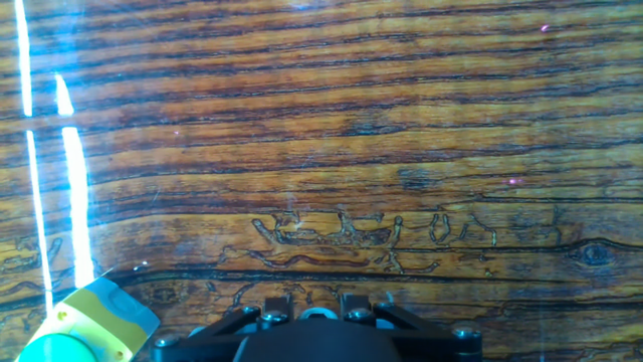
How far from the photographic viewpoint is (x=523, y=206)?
0.404 metres

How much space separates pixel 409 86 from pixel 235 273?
22.7 cm

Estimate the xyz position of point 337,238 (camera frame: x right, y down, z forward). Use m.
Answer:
(0.011, 0.056, 0.409)

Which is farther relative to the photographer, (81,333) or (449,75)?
(449,75)

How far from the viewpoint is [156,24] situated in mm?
393

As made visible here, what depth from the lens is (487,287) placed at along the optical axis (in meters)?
0.410

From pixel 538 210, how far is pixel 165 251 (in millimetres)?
335

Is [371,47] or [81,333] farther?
[371,47]

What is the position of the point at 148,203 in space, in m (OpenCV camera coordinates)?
(-0.158, 0.024, 0.407)

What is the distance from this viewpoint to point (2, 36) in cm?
39.6

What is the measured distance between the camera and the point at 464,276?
41.0cm

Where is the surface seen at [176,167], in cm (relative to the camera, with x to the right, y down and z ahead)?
(-13.2, -0.8, 40.4)

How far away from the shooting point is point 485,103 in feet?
1.301

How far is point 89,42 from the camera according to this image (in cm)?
39.5

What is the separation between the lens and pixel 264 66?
15.58 inches

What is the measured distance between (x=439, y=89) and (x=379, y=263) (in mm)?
163

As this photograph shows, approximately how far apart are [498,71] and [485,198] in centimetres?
11.1

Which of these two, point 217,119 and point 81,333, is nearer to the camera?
point 81,333

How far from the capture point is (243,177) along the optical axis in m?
0.405

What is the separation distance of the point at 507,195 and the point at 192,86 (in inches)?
11.57

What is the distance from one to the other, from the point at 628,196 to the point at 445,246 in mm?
166
